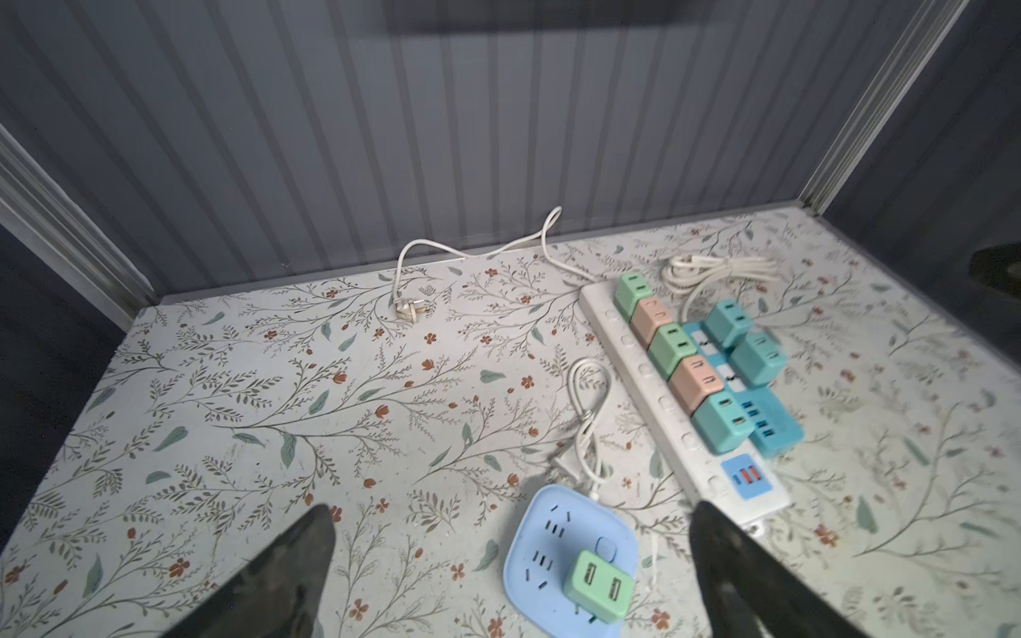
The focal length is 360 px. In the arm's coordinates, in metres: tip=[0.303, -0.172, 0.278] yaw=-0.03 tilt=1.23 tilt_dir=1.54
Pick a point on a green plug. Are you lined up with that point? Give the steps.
Green plug: at (599, 586)
Where the gripper would land if lowered vertically: (508, 633)
Gap right in the image ≈ 0.062 m
Gap up in the image ≈ 0.018 m
Image right, in the arm's axes = (cos(yaw), sin(yaw)) = (cos(-0.03), sin(-0.03)) = (1.000, -0.030)
Image up, in the arm's axes = (-sin(yaw), cos(yaw)) = (0.030, 1.000)
Move = gap right × image right + gap up × image up = 0.062 × (1.000, -0.030) + 0.018 × (0.030, 1.000) = (0.063, 0.016) m
New position = tip + move = (0.303, -0.172) + (0.063, 0.016) = (0.366, -0.156) m
Length of the move = √(0.063² + 0.016²) = 0.065 m
Lined up (within 0.02 m)? 0.065 ≥ 0.02, so no
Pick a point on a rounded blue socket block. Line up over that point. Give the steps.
Rounded blue socket block: at (557, 530)
Where the gripper would land if lowered vertically: (508, 633)
Gap right in the image ≈ 0.042 m
Gap up in the image ≈ 0.062 m
Image right, in the arm's axes = (cos(yaw), sin(yaw)) = (cos(-0.03), sin(-0.03)) = (1.000, -0.030)
Image up, in the arm's axes = (-sin(yaw), cos(yaw)) = (0.030, 1.000)
Move = gap right × image right + gap up × image up = 0.042 × (1.000, -0.030) + 0.062 × (0.030, 1.000) = (0.044, 0.061) m
New position = tip + move = (0.303, -0.172) + (0.044, 0.061) = (0.347, -0.111) m
Length of the move = √(0.044² + 0.061²) = 0.075 m
Lined up already (within 0.02 m)? 0.075 ≥ 0.02, so no
